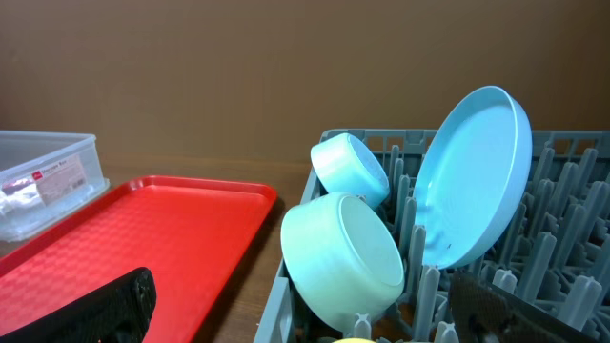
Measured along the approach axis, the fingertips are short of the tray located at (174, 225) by 311 mm.
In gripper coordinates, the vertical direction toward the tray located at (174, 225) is down.
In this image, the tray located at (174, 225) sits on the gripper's left.
